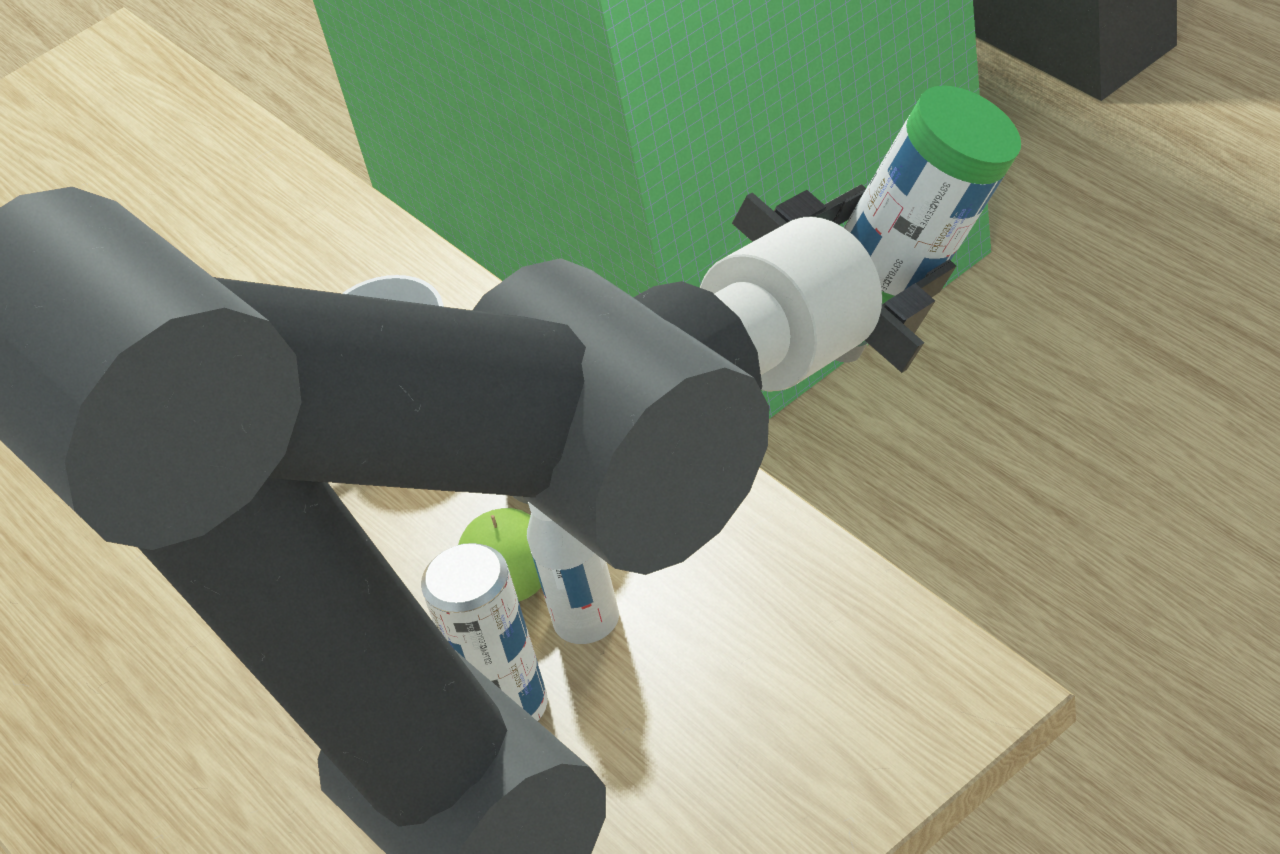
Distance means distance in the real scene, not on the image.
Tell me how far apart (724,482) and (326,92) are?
235.2 cm

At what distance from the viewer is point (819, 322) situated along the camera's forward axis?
1128 millimetres

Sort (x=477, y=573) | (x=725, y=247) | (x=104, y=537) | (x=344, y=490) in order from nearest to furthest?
(x=104, y=537) → (x=477, y=573) → (x=344, y=490) → (x=725, y=247)

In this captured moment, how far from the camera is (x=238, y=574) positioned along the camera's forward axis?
0.976 meters

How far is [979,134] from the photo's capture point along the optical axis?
1.185 metres

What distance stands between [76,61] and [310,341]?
1.223 meters

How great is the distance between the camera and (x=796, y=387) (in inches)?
106.86

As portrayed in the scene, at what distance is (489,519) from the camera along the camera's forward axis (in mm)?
1519

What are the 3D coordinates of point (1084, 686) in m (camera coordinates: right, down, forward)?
(0.454, 0.265, 2.380)

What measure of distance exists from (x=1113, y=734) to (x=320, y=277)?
991mm

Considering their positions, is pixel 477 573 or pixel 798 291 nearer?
pixel 798 291

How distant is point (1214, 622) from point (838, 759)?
1103 mm

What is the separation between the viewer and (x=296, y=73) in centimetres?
334.4

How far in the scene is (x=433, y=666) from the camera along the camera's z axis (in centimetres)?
109.6

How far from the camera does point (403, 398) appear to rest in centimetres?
95.5

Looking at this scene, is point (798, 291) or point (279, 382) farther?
point (798, 291)

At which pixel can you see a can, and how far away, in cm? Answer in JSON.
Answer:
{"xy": [485, 620], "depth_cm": 138.2}

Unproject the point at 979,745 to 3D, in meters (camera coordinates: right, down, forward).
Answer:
(0.205, 0.192, 1.404)
